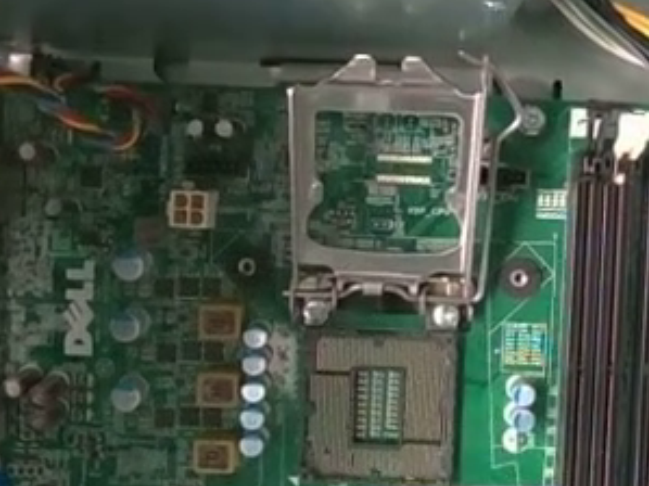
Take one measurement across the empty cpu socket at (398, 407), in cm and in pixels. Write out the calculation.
Actual size ~ 4.0 cm
Opposite edges: (308, 404), (453, 409)
Size in the image = sqrt((453 - 308)**2 + (409 - 404)**2) = 145 px
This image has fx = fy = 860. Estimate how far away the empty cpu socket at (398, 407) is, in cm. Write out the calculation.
Distance = focal length * actual size / size in the image = 860 * 4.0 / 145 = 23.7 cm
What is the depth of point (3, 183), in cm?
22.5
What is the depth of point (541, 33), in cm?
24.5
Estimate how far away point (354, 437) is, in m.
0.236
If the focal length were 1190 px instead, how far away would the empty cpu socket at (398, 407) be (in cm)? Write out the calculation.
Distance = focal length * actual size / size in the image = 1190 * 4.0 / 145 = 32.8 cm
